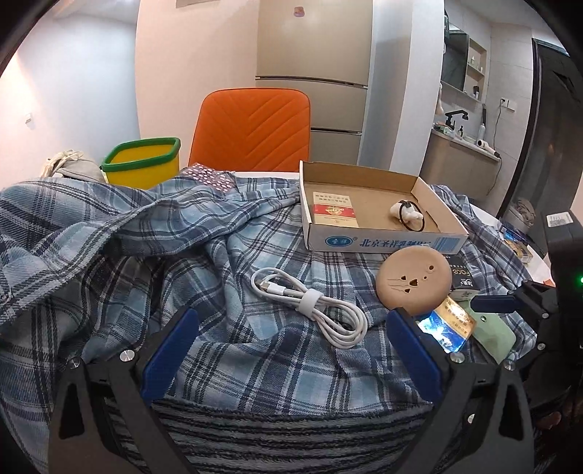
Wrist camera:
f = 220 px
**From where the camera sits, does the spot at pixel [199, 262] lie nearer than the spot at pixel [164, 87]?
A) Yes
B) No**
A)

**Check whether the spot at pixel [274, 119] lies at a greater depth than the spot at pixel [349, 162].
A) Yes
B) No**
B)

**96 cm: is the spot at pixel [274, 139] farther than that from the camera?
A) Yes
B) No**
B)

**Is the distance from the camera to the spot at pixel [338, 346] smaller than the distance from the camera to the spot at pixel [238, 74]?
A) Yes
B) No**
A)

